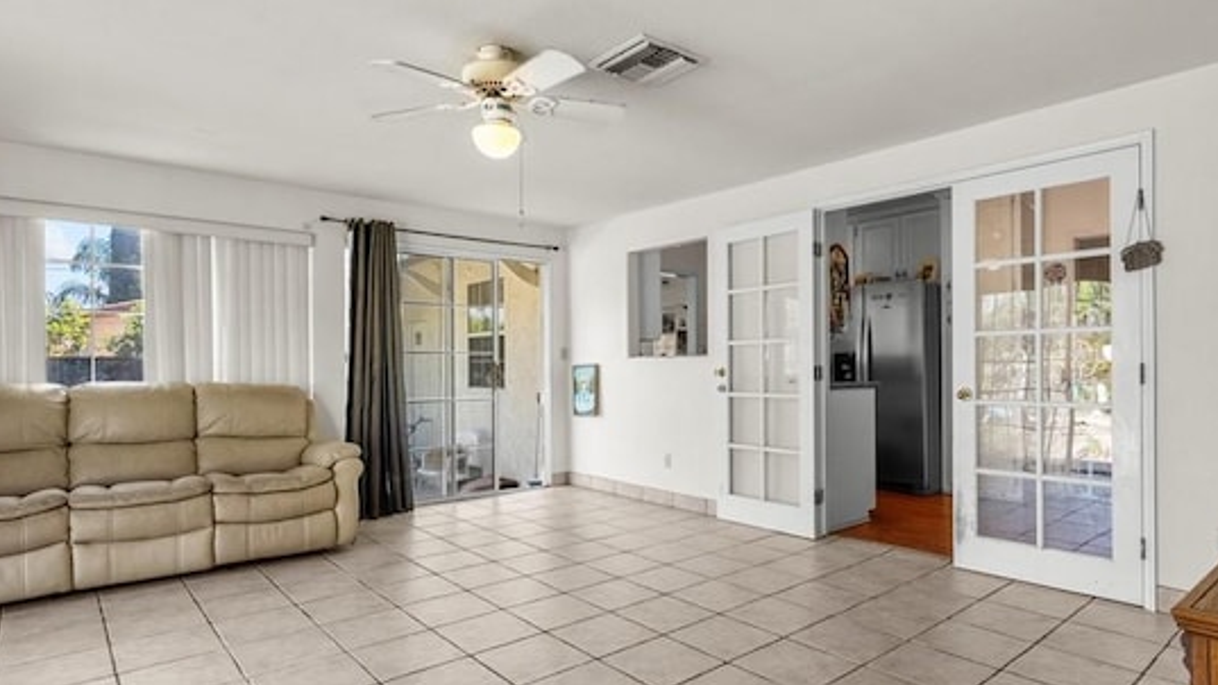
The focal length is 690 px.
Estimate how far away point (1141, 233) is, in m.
3.281
